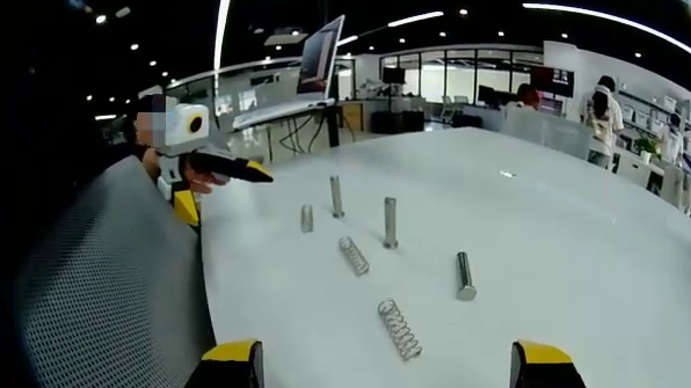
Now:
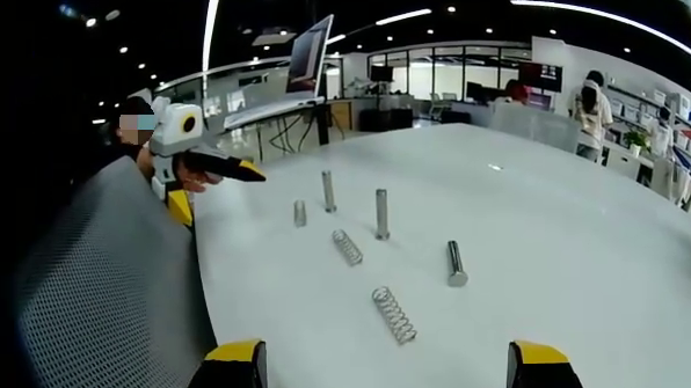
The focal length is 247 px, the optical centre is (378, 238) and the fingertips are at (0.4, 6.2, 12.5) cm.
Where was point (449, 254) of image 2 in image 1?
[459, 266]
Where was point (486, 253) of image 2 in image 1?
[496, 263]
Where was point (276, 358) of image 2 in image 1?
[279, 363]
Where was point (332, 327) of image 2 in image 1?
[335, 338]
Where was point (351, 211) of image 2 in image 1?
[359, 217]
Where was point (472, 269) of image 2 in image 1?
[481, 281]
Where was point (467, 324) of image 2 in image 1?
[475, 340]
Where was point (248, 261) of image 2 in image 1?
[254, 263]
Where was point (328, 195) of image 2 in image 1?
[336, 200]
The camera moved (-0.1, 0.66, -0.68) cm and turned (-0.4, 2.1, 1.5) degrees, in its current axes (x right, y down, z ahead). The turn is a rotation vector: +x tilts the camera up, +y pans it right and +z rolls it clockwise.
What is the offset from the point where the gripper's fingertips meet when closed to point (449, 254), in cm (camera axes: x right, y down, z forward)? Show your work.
Match in image 1: (459, 266)
Lens distortion: small
With the camera's turn undone = (459, 266) rotated by (0.4, -2.1, -1.5) degrees = (450, 262)
Parallax in y = 262 - 254 = 8 px, too small to triangulate
Estimated depth ≈ 25.5 cm
Right of the camera ≈ 7.6 cm
Down from the camera ≈ 1.8 cm
From the fingertips = (right, down, depth) - fingertips = (7.6, 1.8, 25.5) - (0.4, 6.2, 12.5) = (7.2, -4.4, 13.0) cm
Between the fingers? no
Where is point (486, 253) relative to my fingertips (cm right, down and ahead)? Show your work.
Match in image 1: (496, 263)
Lens distortion: small
With the camera's turn undone = (496, 263) rotated by (0.4, -2.1, -1.5) degrees = (486, 258)
Parallax in y = 258 - 253 = 5 px, too small to triangulate
Estimated depth ≈ 25.5 cm
Right of the camera ≈ 12.0 cm
Down from the camera ≈ 1.7 cm
From the fingertips = (right, down, depth) - fingertips = (12.0, 1.7, 25.5) - (0.4, 6.2, 12.5) = (11.6, -4.5, 13.0) cm
Between the fingers? no
